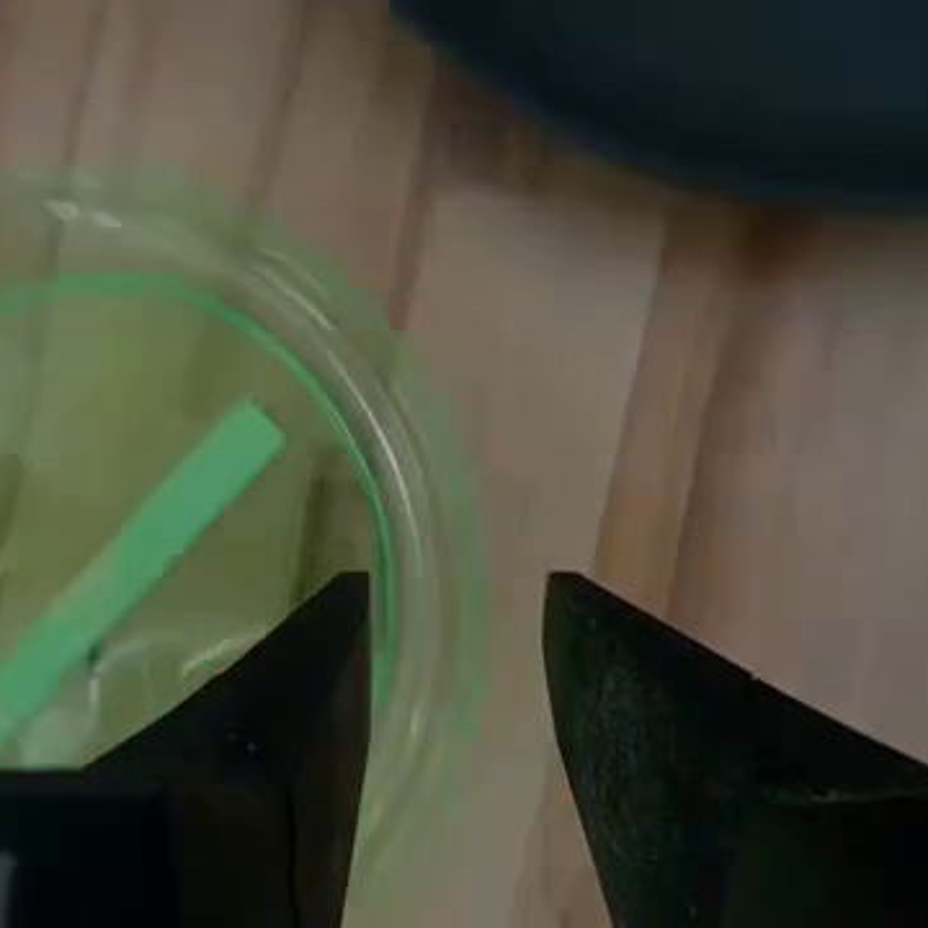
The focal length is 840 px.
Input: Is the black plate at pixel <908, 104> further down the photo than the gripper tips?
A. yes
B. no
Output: B
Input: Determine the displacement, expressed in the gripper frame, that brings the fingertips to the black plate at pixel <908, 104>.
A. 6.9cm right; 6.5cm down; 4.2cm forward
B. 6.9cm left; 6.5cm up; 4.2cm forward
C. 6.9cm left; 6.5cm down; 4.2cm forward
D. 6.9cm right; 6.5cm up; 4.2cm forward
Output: D
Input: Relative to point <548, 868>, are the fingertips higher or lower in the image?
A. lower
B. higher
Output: B
